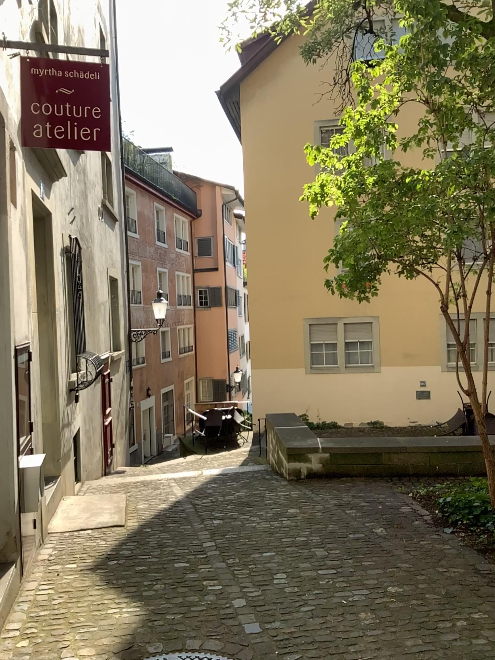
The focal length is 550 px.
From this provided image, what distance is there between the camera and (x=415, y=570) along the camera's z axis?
3654 millimetres

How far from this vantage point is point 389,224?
435cm

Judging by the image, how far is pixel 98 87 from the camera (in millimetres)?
2934

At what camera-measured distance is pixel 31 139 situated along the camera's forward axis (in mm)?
2859

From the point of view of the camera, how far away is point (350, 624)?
2898mm

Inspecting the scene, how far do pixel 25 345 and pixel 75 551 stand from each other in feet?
5.37

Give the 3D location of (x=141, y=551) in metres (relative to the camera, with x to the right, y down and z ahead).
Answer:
(-0.79, 1.65, 4.07)

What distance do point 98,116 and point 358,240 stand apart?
8.59 ft

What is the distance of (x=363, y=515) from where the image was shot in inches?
193

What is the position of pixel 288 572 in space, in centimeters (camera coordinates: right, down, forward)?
(27, 161, 364)

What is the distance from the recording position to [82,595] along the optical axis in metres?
3.31

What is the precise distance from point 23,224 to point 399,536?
3594 mm

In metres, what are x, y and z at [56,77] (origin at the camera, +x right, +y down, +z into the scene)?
(-1.00, -1.31, 2.89)

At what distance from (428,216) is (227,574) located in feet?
9.19

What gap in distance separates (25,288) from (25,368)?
52 centimetres

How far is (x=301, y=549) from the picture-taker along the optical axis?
13.4 feet

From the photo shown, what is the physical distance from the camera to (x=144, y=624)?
293 cm
